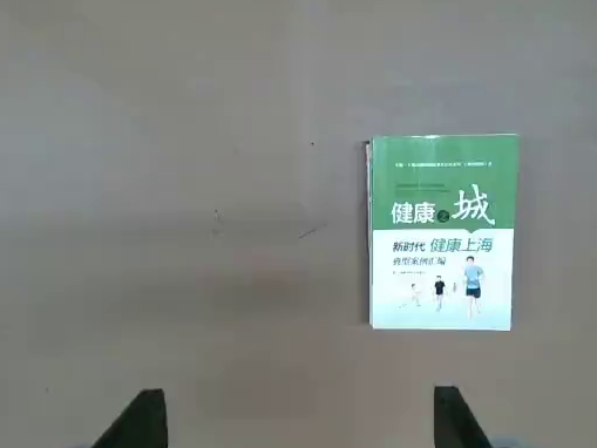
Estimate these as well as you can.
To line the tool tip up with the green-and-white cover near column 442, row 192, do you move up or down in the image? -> Up
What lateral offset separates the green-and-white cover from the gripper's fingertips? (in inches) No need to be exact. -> Right: 6 in
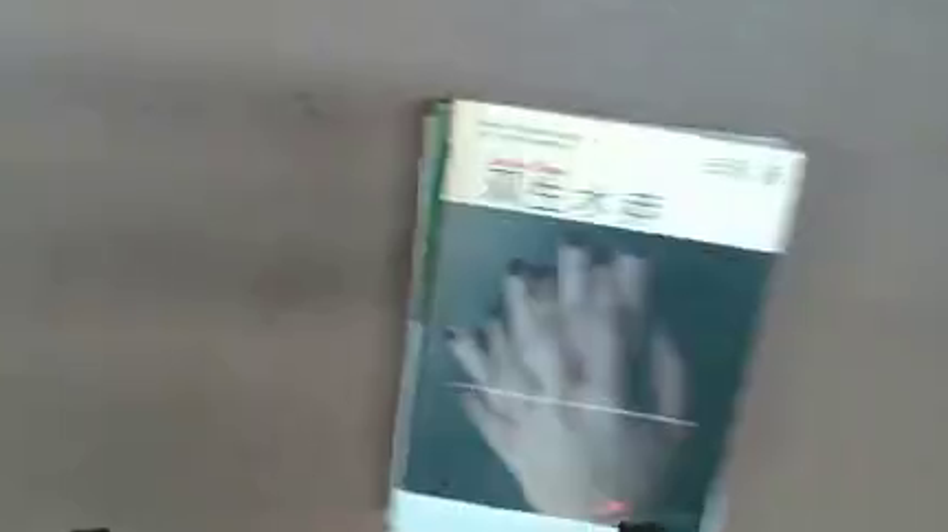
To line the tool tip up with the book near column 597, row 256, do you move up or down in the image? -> Up
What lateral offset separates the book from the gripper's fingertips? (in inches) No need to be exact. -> Right: 4 in
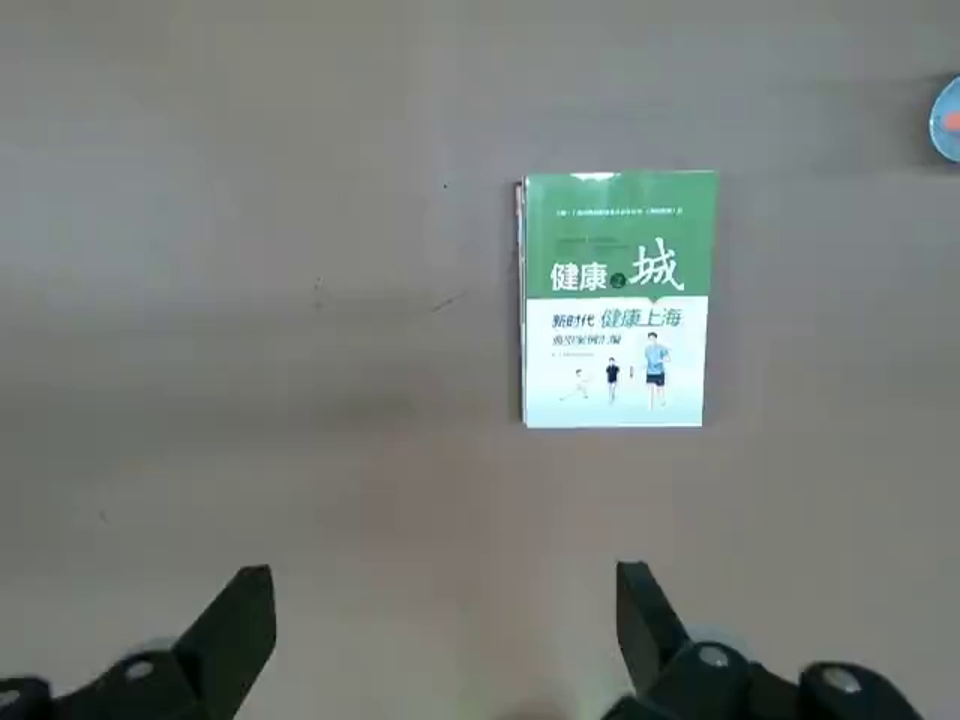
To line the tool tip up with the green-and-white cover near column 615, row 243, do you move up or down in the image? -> Up
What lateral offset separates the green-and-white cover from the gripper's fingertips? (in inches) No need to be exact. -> Right: 5 in
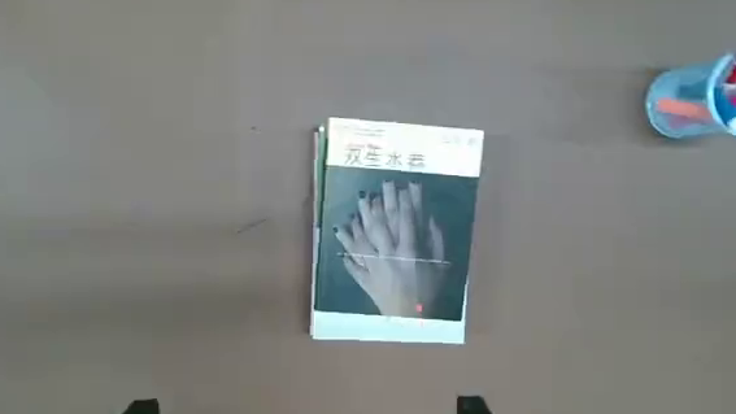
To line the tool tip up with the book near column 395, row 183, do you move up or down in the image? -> Up
